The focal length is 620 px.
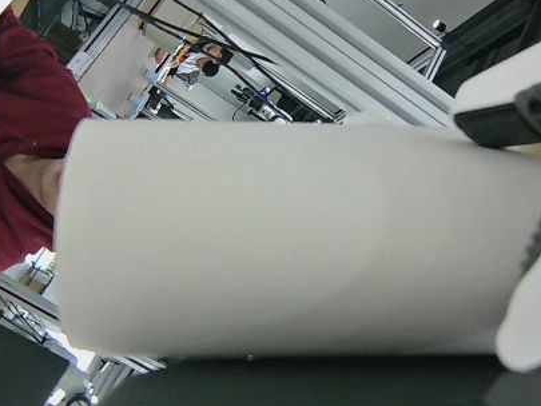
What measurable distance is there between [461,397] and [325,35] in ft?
1.462

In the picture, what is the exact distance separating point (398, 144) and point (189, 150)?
41mm

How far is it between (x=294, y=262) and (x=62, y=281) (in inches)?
1.58

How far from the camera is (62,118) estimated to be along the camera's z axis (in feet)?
4.318

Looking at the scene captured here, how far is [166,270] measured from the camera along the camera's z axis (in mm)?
109

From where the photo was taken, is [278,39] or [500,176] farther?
[278,39]

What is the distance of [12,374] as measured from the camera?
55.4 cm

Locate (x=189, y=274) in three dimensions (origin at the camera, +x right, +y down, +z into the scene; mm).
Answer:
(-14, 12, 109)

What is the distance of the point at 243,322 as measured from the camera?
0.112 m

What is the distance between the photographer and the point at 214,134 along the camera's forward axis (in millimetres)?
121

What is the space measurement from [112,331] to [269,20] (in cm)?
42.4

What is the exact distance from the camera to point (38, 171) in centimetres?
124.3

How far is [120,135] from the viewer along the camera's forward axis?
11.8cm

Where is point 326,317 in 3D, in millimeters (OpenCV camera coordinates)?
(10, 20, 111)

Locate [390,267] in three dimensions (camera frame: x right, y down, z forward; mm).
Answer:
(21, 11, 109)

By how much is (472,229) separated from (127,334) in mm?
65

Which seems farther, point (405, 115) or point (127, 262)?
point (405, 115)

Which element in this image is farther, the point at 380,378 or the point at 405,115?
the point at 405,115

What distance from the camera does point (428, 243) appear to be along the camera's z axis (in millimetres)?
109

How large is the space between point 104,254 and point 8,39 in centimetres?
135.7

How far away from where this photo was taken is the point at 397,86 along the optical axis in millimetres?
522
